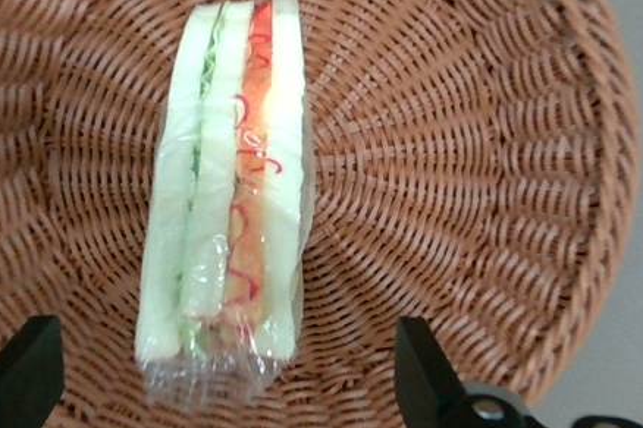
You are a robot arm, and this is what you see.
Lateral avoidance of the basket at pixel column 461, row 78: which direction should the gripper move? Answer in JSON.
=> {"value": "left"}
Given a maximum fingertip travel of 6 cm, is the sandwich out of reach of the gripper? Answer in JSON.
=> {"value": false}
Vertical direction only, in the image: which way is the sandwich from the basket at pixel column 461, row 78, up or down? Answer in JSON.
=> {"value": "down"}
which direction in depth does the basket at pixel column 461, row 78 travel to get to the sandwich: farther from the camera or closer to it? Answer in JSON.
=> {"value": "closer"}
